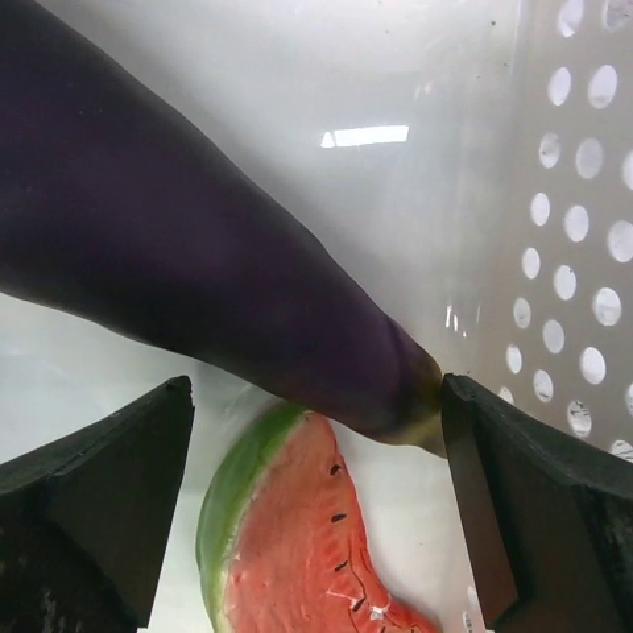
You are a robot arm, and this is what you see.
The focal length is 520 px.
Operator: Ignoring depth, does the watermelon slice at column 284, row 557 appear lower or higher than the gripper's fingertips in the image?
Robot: lower
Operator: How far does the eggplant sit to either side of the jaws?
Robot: left by 4.3 cm
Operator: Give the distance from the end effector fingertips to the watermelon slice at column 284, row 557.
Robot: 6.0 cm
